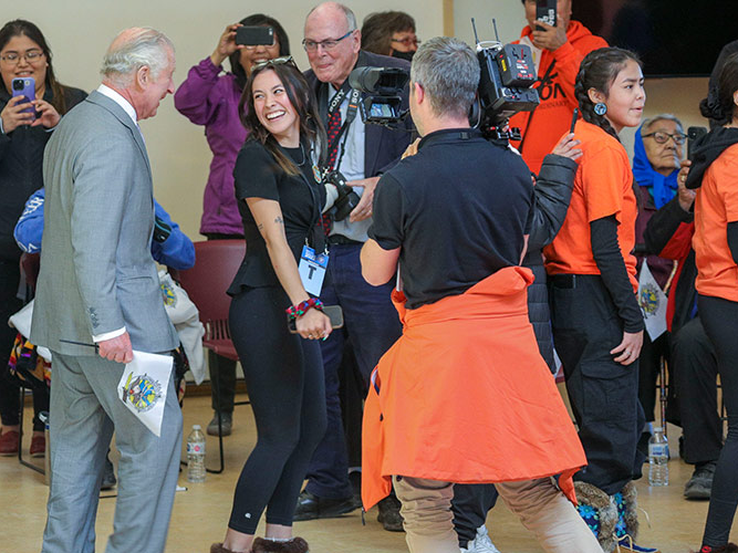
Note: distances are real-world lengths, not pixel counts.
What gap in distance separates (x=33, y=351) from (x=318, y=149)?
2.11 metres

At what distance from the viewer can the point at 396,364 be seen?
4.62m

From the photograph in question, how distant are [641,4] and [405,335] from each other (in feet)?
25.5

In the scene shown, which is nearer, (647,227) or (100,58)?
(647,227)

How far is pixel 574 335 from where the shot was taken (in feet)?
20.2

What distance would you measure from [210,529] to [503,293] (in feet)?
9.30

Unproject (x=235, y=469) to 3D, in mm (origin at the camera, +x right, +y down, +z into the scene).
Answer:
(-567, 817, 8704)

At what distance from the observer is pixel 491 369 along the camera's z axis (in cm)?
445

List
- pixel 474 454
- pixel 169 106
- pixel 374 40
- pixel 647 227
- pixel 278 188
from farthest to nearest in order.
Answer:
pixel 169 106, pixel 374 40, pixel 647 227, pixel 278 188, pixel 474 454

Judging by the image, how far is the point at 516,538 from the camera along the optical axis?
6891 mm

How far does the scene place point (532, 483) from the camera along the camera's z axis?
469 cm

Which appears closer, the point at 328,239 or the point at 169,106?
the point at 328,239

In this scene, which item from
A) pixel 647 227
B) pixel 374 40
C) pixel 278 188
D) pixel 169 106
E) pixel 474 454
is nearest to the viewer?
pixel 474 454

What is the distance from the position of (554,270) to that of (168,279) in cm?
258

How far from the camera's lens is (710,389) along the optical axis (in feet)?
26.3

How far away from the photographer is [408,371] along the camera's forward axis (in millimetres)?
4526

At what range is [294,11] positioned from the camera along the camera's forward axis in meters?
12.0

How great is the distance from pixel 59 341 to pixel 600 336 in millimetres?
1771

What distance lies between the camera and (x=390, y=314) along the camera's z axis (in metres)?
6.78

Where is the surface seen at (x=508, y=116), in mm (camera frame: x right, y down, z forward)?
(321, -368, 4745)

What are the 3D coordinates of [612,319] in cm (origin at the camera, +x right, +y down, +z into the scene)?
(72, 13, 611)

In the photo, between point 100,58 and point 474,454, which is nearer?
point 474,454

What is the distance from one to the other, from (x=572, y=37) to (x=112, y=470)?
3.04m
